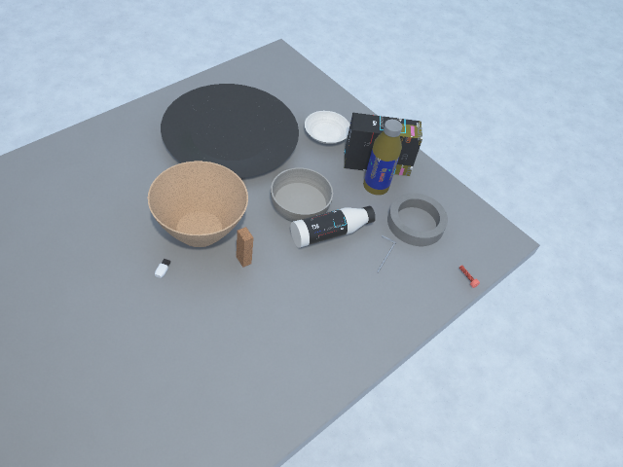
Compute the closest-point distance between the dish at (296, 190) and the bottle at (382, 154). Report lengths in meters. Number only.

0.08

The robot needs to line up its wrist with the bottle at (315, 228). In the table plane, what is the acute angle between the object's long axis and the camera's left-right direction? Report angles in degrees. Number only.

24

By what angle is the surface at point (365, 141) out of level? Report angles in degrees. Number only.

90

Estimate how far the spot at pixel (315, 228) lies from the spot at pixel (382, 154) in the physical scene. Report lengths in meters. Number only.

0.18

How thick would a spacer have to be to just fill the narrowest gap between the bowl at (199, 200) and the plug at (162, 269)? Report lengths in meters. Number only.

0.04

